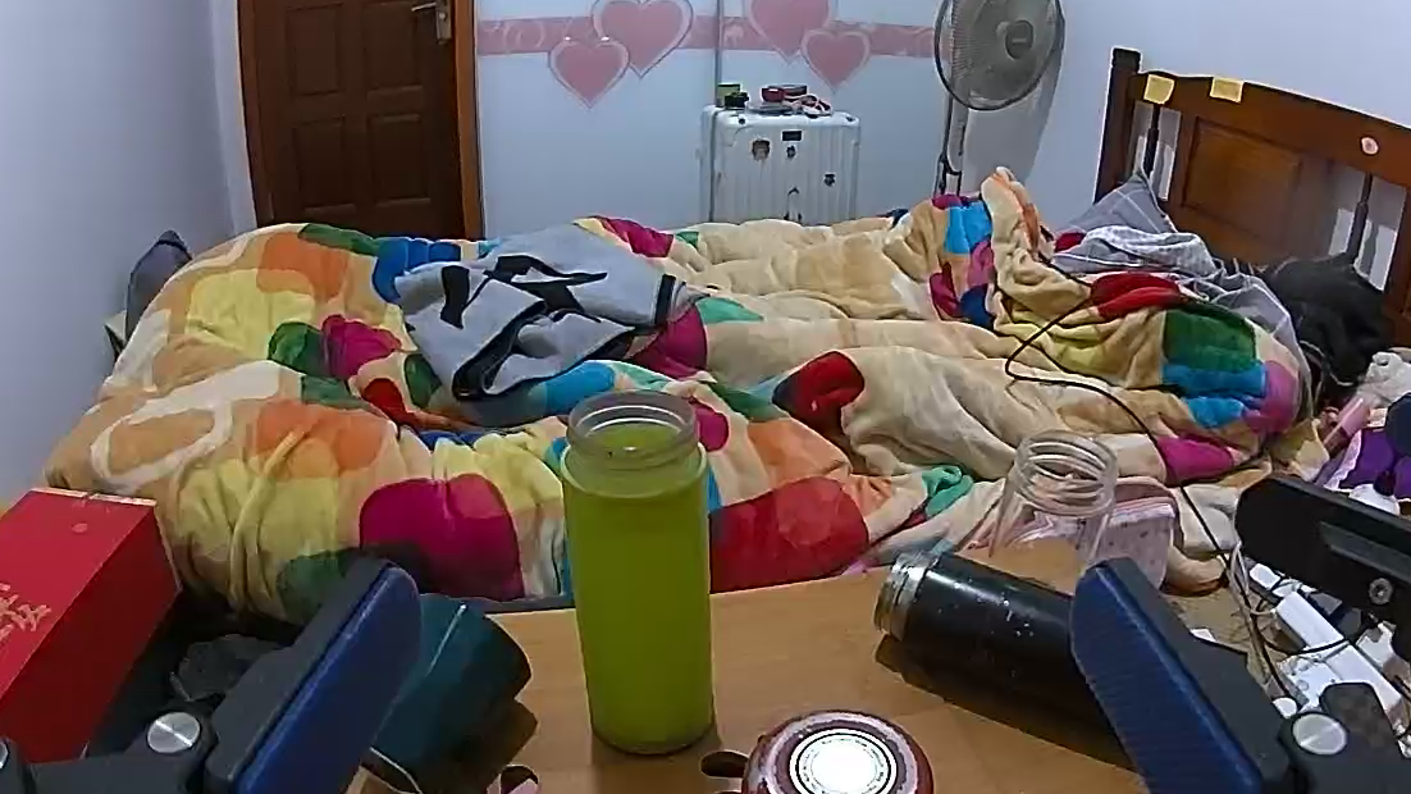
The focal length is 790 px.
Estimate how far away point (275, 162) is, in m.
2.451
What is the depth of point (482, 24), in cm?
198.2
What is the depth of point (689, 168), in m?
2.280
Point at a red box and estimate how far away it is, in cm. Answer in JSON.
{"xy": [96, 598], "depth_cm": 39.9}
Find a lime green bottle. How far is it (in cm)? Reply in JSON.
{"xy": [630, 460], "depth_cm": 30.0}
